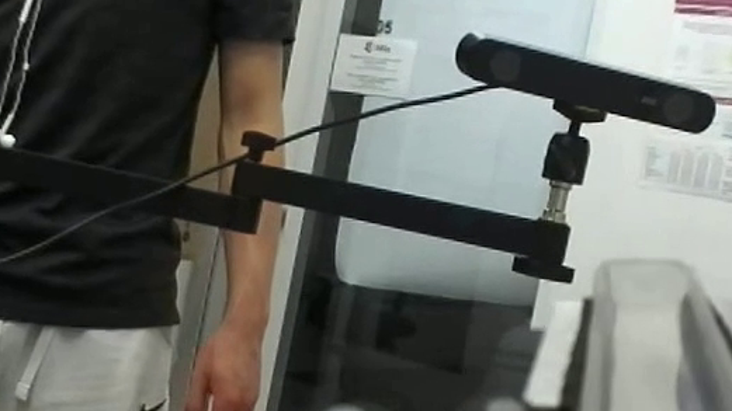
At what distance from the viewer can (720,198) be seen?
2.63 metres

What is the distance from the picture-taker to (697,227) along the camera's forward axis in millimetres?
2661

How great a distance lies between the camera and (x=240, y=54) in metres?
1.17

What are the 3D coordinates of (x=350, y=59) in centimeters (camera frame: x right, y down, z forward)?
(-4.6, -47.8, 343.8)

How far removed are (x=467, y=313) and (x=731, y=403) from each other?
3076 millimetres

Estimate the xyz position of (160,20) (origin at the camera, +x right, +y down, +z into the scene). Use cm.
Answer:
(-21.1, -19.1, 110.3)

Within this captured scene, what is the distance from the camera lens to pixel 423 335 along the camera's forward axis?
3275mm

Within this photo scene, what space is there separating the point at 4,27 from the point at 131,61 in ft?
0.41

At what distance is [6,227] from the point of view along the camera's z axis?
1.05 meters

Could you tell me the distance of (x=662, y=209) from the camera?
2.72 m

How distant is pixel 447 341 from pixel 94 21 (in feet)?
7.53

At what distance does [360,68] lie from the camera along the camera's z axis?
341.3 centimetres

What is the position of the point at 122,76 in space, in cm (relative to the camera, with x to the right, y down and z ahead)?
(-24.8, -13.2, 109.1)

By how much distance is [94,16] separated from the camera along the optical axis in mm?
1075

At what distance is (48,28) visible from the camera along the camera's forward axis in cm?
107.0
